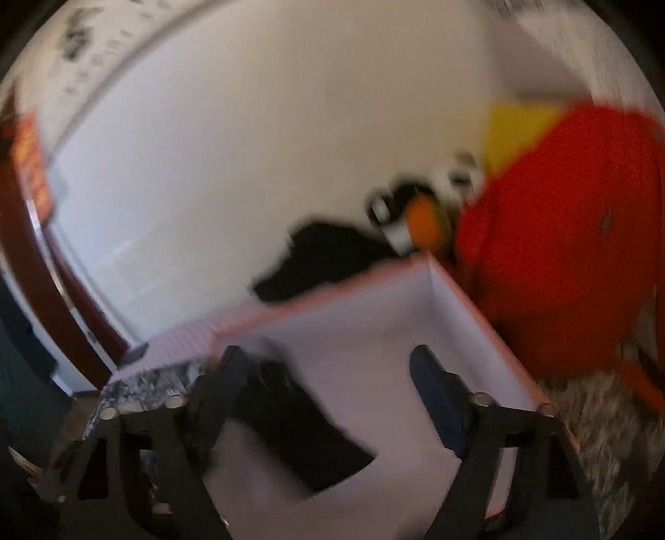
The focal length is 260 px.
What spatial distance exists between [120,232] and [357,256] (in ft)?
2.538

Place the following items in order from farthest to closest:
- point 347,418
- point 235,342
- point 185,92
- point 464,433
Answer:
point 185,92 → point 235,342 → point 347,418 → point 464,433

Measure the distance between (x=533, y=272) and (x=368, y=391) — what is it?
293 mm

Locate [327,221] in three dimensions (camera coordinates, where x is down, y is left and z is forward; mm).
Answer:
(-163, -2, 667)

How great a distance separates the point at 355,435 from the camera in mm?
287

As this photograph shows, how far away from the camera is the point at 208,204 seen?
2.052ft

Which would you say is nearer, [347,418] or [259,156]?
[347,418]

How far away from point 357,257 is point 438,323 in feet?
0.969

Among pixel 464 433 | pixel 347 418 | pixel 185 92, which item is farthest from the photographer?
pixel 185 92

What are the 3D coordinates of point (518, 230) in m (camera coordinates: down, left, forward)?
(-0.076, -0.280, 0.294)

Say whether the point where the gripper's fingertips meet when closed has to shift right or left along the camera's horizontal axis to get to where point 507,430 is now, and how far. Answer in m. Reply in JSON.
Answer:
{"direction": "right", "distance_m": 0.055}

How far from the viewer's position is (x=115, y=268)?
706 mm

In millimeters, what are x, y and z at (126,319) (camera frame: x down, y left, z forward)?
(152, 836, 825)

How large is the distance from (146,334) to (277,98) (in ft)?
3.246

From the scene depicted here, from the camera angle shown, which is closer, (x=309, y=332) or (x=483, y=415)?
(x=483, y=415)

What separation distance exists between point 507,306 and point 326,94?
1.915 ft

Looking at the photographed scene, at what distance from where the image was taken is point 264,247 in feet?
2.297

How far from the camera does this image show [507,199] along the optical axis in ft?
1.015

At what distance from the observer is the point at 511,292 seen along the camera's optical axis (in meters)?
0.307

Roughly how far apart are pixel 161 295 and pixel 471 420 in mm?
946

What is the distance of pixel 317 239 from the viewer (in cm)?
66.7

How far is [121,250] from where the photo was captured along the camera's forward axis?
67.2 cm

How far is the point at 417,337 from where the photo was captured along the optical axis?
40.0cm

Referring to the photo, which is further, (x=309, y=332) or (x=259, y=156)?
(x=259, y=156)

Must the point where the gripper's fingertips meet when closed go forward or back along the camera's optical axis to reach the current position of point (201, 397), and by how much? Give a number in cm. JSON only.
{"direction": "back", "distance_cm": 5.2}

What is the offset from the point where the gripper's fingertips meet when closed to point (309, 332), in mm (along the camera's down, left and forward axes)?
(39, 28, 254)

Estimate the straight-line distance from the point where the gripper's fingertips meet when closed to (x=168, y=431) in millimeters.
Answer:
88
